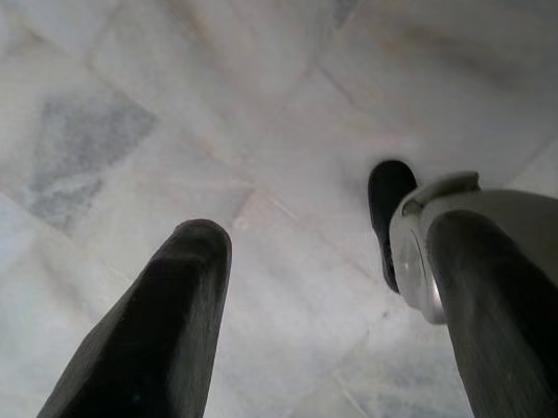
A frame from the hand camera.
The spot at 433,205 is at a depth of 24.3 cm.
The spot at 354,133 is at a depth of 59.2 cm.
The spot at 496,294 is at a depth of 7.0 cm.
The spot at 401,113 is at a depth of 57.8 cm.
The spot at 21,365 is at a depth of 73.3 cm.
